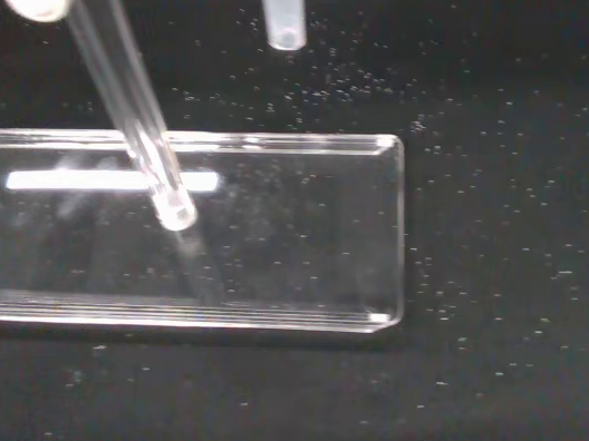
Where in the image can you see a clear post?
(128, 97)

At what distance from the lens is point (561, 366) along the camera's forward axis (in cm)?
26.6

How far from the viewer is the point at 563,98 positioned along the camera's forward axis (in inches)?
13.27

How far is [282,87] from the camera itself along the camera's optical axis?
1.162ft

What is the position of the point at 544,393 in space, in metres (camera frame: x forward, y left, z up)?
(0.261, -0.095, -0.066)

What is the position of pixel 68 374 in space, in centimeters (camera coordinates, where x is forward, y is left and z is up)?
(27.8, 9.1, -6.2)

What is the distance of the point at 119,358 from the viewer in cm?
28.1

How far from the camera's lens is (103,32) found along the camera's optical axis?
20.8 cm

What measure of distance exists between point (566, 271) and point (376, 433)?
10.6 centimetres

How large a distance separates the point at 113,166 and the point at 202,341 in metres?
0.100

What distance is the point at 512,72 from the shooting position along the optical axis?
348 mm

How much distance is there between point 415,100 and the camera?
0.343 meters

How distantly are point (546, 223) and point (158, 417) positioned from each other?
18.2 centimetres

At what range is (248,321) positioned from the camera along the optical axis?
28.2 cm

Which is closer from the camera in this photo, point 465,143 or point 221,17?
point 465,143

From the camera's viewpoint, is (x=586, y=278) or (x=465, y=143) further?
(x=465, y=143)

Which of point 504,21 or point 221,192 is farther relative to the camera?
point 504,21

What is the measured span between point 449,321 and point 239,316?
86mm
